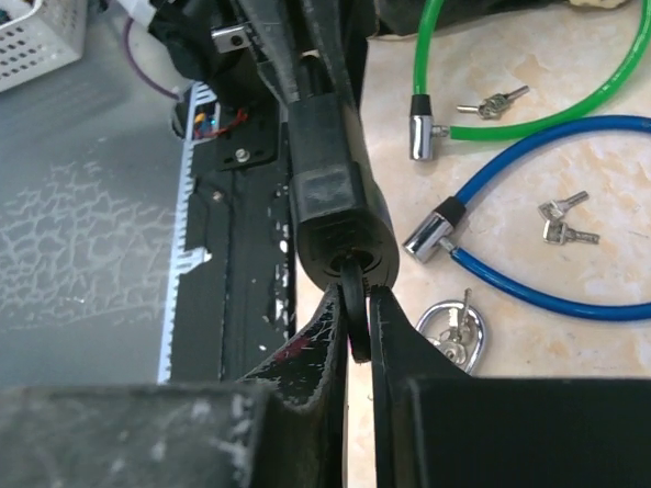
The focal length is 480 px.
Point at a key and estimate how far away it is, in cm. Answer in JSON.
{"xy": [556, 208], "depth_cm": 38.7}
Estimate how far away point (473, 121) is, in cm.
44.6
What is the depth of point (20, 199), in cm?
57.9
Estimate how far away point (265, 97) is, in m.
0.52
